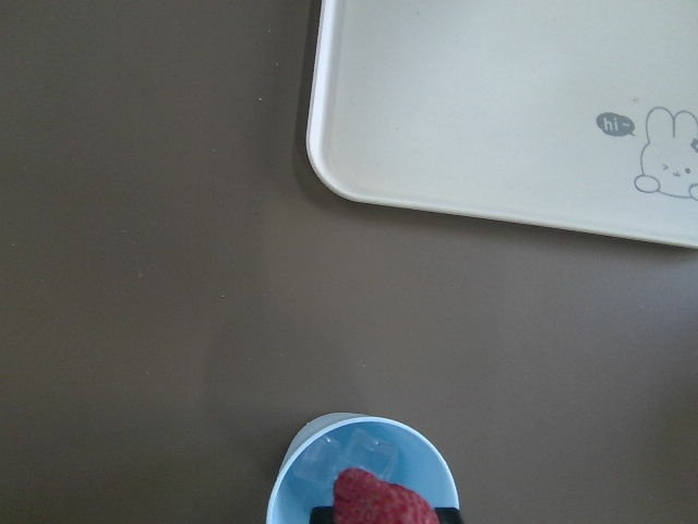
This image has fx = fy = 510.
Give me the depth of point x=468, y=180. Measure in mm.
That's 313 mm.

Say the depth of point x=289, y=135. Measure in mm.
About 299 mm.

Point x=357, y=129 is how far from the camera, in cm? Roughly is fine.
31 cm, roughly.

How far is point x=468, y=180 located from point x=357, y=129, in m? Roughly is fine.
They're about 0.08 m apart.

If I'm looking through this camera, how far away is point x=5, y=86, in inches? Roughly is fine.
Looks like 11 in.

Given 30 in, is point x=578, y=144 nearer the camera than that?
yes

